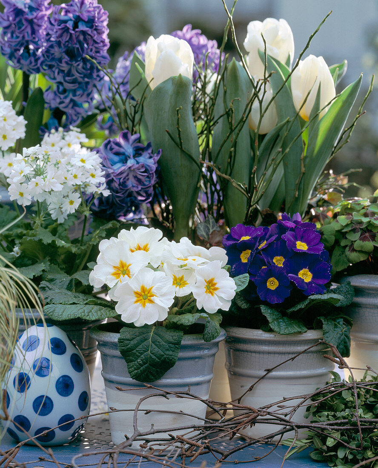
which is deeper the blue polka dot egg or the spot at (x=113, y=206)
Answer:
The spot at (x=113, y=206), it's more distant.
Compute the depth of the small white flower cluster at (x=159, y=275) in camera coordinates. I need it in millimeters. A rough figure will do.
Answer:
Its depth is about 570 millimetres.
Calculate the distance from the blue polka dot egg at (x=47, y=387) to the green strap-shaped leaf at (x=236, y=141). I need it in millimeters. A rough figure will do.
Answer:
roughly 296 millimetres
